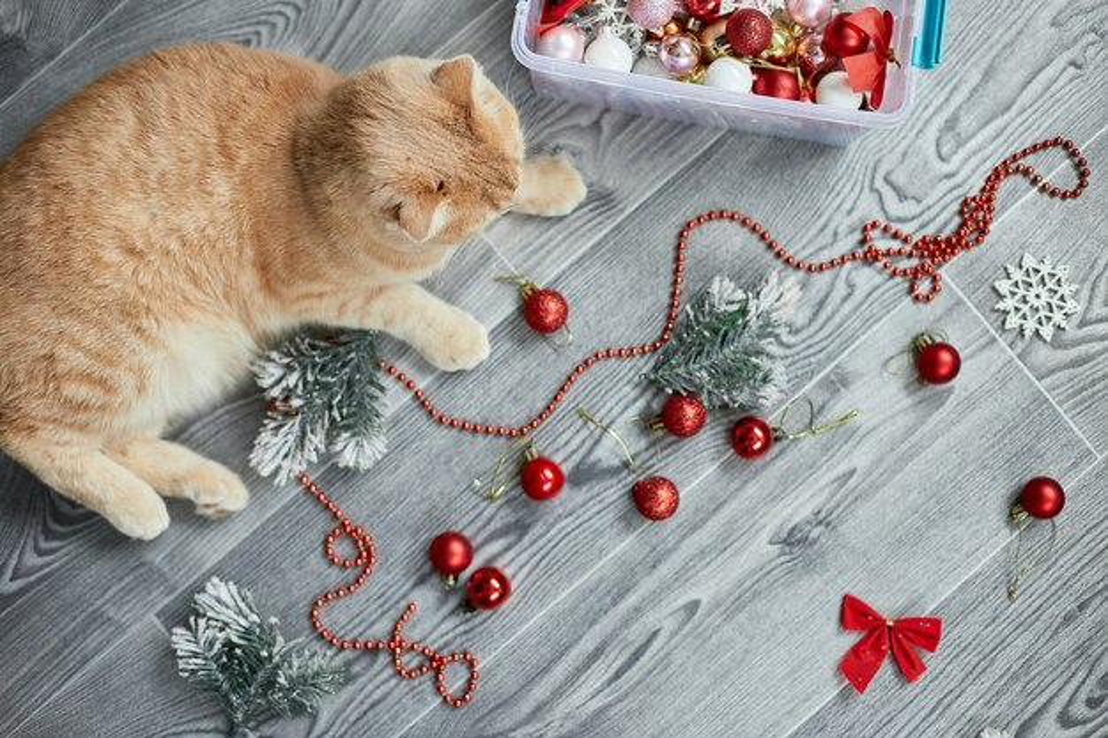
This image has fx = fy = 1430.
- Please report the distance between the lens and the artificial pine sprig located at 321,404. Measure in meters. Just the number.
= 0.980
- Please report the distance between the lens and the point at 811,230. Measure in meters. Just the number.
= 1.022
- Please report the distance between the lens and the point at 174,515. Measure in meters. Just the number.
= 1.021
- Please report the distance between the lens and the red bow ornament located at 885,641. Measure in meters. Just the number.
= 1.001
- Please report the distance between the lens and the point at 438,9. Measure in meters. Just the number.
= 1.032
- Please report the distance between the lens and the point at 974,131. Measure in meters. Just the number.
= 1.022
